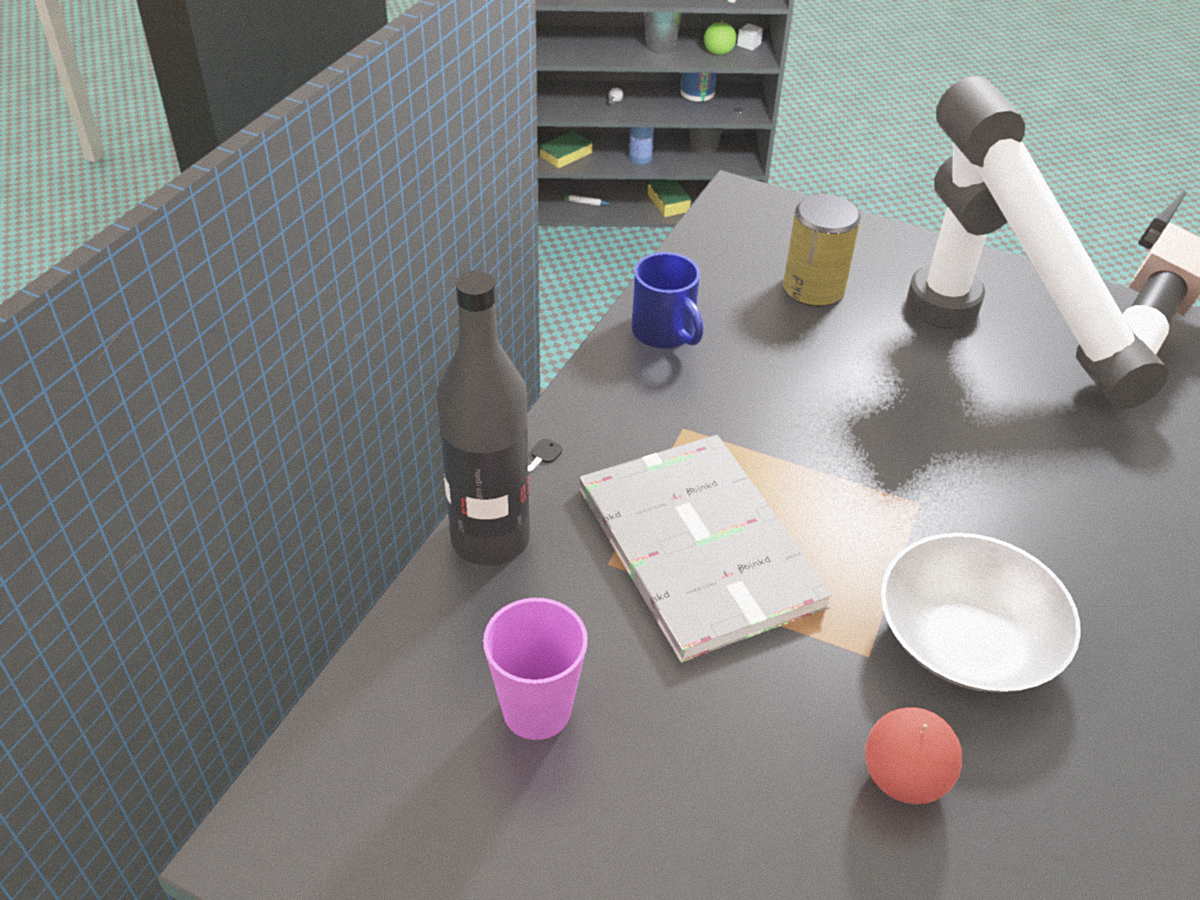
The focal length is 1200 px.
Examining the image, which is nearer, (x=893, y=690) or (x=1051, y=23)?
(x=893, y=690)

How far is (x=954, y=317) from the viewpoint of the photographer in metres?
1.369

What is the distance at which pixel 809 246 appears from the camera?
1.349 m

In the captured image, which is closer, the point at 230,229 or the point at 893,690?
the point at 893,690

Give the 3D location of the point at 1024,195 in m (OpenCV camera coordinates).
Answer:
(0.432, -0.259, 1.222)

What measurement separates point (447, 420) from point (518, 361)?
94.9 cm

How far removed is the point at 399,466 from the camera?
1684mm

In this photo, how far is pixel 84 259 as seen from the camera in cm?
101.8

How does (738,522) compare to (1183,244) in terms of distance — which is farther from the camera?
(1183,244)

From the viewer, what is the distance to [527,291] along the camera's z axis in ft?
6.175

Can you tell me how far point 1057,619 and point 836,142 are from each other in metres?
2.257

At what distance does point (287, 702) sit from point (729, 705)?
2.650ft

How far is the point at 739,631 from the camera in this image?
106.2 cm

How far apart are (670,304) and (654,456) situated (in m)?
0.194

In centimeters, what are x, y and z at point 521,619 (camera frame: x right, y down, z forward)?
(-6.4, 13.8, 97.8)

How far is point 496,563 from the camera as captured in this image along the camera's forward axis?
112.1cm

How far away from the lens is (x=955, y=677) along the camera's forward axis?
103.4 cm
